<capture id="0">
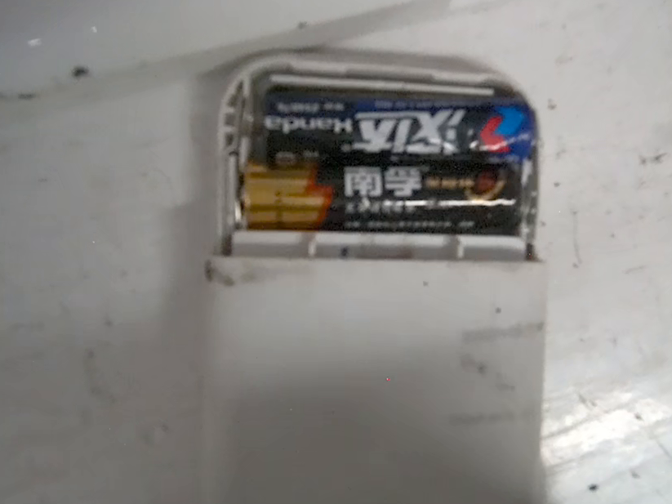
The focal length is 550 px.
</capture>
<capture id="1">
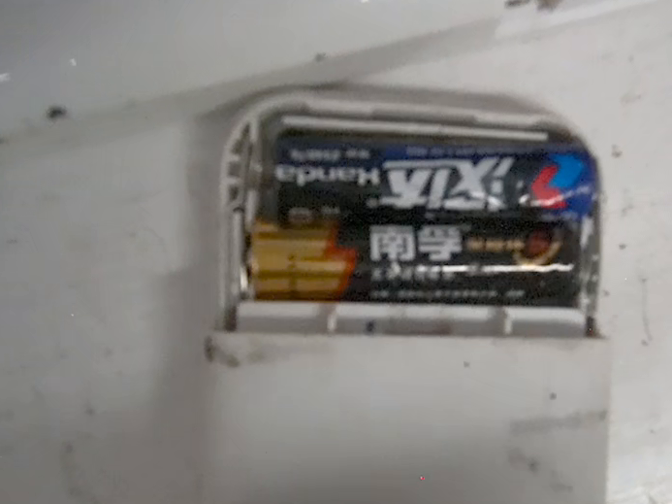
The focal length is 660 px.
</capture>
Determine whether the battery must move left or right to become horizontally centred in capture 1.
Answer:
left
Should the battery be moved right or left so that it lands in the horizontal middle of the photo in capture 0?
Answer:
left
